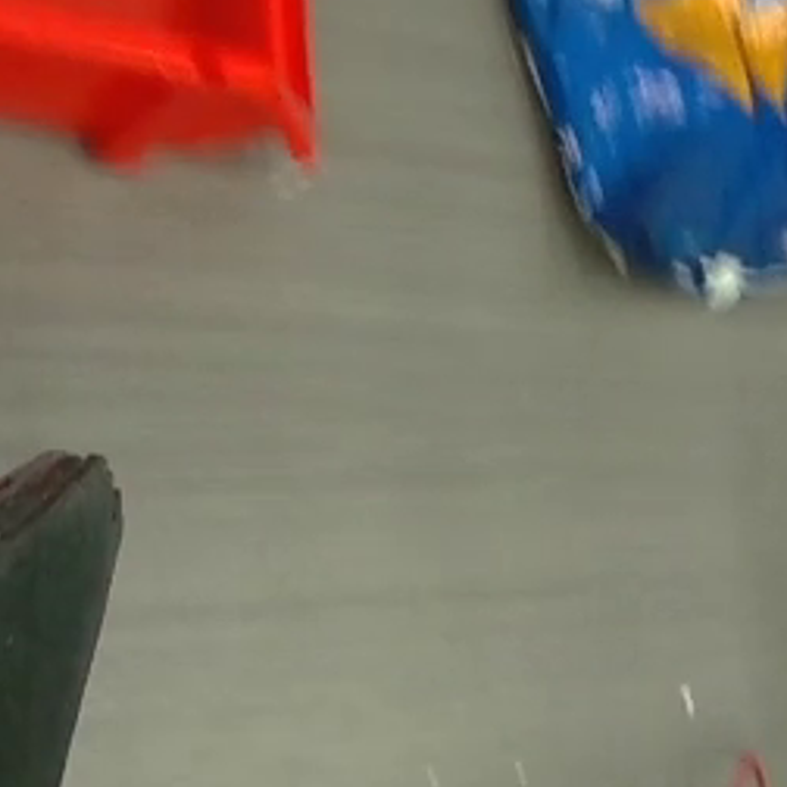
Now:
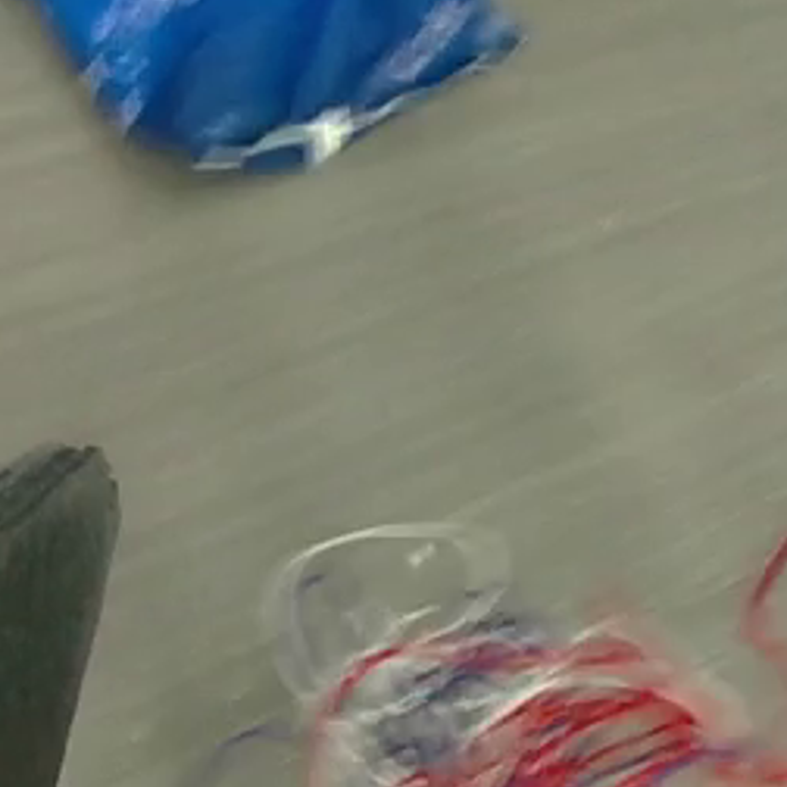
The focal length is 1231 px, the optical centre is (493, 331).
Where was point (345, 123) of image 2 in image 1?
[737, 274]
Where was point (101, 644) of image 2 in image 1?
[425, 682]
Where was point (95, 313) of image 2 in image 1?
[501, 362]
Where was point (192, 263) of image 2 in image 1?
[586, 349]
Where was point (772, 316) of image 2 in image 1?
out of view
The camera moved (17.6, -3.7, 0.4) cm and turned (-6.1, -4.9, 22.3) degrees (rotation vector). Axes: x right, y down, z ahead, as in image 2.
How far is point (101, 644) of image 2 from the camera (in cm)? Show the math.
In image 1: (425, 682)
Lens distortion: small
Without the rotation = (425, 682) rotated by (6.1, 4.9, -22.3) degrees = (639, 527)
Disparity in x = 639 - 101 = 538 px
Pixels from centre = 639 - 493 = 146 px
Depth = (focal length * move right - pixels from centre * move ahead) / disparity = (1231 * 17.6 - 146 * 0.4) / 538 = (21665.6 - 58.4) / 538 = 21607.2 / 538 = 40.2 cm
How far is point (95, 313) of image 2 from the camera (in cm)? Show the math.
In image 1: (501, 362)
Lens distortion: small
Without the rotation = (501, 362) rotated by (6.1, 4.9, -22.3) degrees = (590, 208)
Disparity in x = 590 - 95 = 495 px
Pixels from centre = 590 - 493 = 97 px
Depth = (focal length * move right - pixels from centre * move ahead) / disparity = (1231 * 17.6 - 97 * 0.4) / 495 = (21665.6 - 38.8) / 495 = 21626.8 / 495 = 43.7 cm
